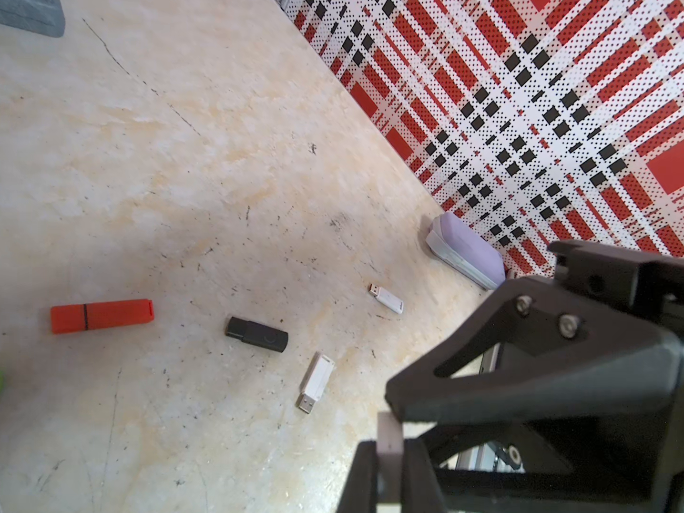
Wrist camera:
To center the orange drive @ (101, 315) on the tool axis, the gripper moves 8.0 inches left and 1.5 inches down.
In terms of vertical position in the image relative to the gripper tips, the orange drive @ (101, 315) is further up.
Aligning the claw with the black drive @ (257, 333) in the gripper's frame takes 4.7 inches left and 3.5 inches down.
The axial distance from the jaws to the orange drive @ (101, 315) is 5.1 inches.
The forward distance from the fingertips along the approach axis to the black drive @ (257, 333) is 6.9 inches.
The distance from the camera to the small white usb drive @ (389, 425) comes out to 3.8 inches.
